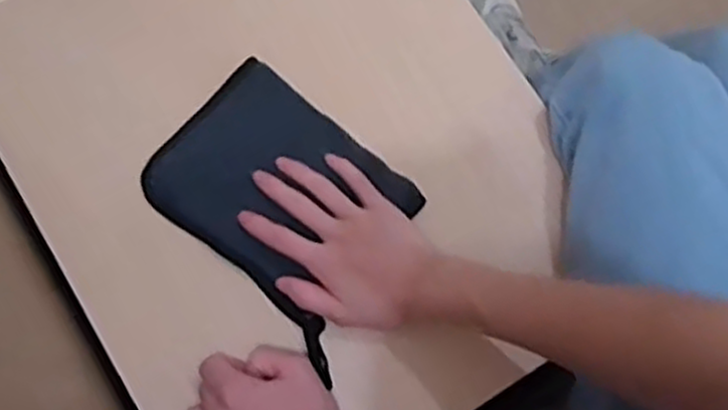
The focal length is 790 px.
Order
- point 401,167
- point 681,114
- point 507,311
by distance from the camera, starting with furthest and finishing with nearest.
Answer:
1. point 401,167
2. point 681,114
3. point 507,311

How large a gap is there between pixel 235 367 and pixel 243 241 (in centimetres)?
9.8

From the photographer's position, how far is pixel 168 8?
0.711 metres

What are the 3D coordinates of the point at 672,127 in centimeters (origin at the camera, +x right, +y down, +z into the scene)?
(21.8, -5.5, 55.4)

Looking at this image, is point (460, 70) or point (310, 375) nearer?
point (310, 375)

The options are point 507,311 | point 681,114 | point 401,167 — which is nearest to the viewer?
point 507,311

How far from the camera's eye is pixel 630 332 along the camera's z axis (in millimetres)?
447

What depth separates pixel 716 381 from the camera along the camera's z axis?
1.375ft

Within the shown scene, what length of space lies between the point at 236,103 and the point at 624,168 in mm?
309

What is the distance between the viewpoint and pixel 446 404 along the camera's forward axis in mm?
592

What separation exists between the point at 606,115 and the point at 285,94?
10.07 inches

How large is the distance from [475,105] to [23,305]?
0.369 m

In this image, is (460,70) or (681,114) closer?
(681,114)

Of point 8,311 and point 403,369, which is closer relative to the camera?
point 8,311

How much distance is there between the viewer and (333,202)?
24.15 inches

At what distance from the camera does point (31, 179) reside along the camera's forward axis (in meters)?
0.644

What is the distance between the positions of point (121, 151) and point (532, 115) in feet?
1.129

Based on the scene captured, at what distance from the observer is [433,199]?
24.41 inches

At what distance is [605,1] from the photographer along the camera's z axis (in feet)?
4.124

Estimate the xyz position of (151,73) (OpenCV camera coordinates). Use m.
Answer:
(-0.186, -0.115, 0.694)

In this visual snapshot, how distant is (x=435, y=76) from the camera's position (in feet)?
2.150

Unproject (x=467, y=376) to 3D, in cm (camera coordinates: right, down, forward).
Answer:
(7.7, 12.8, 58.6)

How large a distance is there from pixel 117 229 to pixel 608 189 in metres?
0.387
